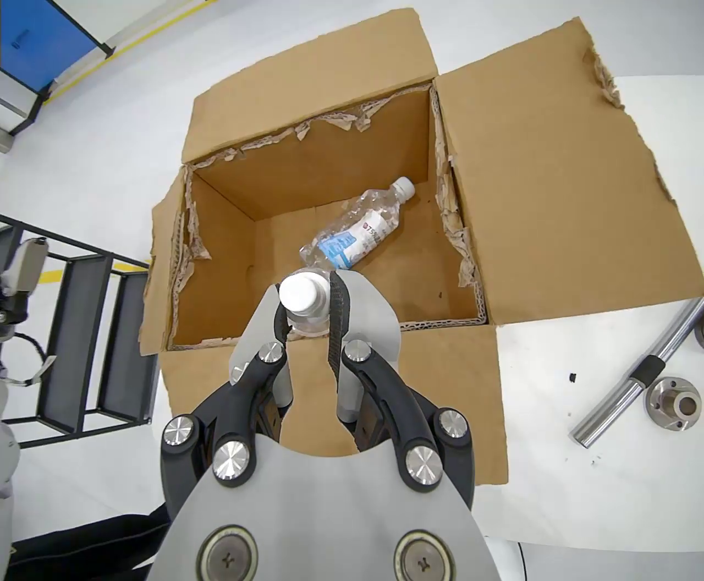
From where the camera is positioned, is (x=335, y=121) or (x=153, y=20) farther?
(x=153, y=20)

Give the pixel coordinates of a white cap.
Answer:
(298, 291)

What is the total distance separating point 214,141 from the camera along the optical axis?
1.090 ft

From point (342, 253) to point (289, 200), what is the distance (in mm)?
145

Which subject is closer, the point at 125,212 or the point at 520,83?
the point at 520,83

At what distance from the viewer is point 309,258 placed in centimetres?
38.2

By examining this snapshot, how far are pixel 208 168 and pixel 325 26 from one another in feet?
5.931

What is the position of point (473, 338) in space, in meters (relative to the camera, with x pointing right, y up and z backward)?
(0.107, -0.040, -0.194)

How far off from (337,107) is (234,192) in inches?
7.88

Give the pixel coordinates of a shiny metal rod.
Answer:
(641, 370)

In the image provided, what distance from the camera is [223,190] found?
387 mm

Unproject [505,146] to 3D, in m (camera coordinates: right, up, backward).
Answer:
(0.145, 0.116, -0.205)

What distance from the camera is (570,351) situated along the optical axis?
28.7 centimetres

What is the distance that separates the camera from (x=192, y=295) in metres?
0.322

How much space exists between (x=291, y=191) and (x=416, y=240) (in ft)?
0.655

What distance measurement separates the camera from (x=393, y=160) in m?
0.345

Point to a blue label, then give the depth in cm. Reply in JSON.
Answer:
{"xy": [356, 230], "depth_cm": 35.5}

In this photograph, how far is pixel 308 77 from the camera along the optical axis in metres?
0.305

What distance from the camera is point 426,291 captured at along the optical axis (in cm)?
35.5

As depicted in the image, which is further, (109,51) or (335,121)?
(109,51)
